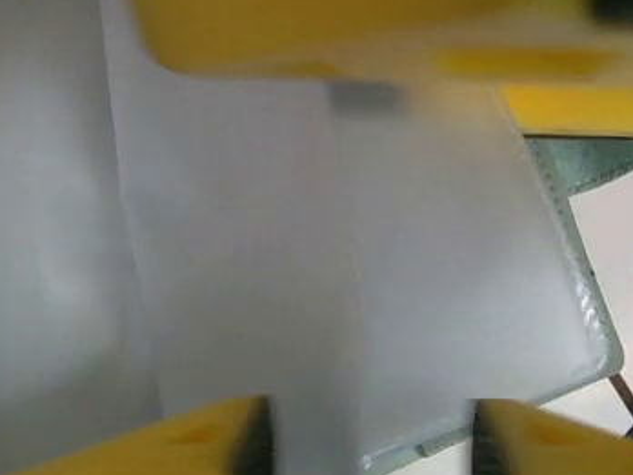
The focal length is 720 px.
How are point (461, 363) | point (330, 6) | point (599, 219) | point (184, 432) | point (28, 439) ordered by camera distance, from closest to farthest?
point (330, 6), point (184, 432), point (28, 439), point (461, 363), point (599, 219)

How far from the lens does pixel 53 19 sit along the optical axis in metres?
0.132

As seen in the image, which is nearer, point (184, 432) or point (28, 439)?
point (184, 432)

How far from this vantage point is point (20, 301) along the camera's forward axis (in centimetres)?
11.5

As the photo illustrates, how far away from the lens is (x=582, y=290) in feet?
0.512

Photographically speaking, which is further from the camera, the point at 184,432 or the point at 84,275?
the point at 84,275

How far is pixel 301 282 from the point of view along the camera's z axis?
0.116m

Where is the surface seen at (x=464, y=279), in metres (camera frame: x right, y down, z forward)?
(0.028, 0.008, 0.136)

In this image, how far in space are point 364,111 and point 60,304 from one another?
0.188 ft

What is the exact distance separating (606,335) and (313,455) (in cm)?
8.1

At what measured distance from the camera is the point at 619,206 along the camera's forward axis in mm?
184

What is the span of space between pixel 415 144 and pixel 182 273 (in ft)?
0.150

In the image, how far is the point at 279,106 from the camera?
0.112 m

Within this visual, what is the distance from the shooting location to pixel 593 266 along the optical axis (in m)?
0.174

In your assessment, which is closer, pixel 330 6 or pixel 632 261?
pixel 330 6

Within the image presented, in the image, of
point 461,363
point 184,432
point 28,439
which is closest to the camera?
point 184,432

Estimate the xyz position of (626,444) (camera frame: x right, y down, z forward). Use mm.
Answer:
(33, 22, 76)

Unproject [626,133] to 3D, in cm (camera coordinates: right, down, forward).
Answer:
(4.7, -1.6, 10.6)

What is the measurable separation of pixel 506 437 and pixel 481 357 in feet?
0.207

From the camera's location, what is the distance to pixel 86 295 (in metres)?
0.119

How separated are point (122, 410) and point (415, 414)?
0.051 metres

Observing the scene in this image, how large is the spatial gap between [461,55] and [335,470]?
10.1 centimetres

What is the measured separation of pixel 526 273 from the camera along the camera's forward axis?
14.5 centimetres
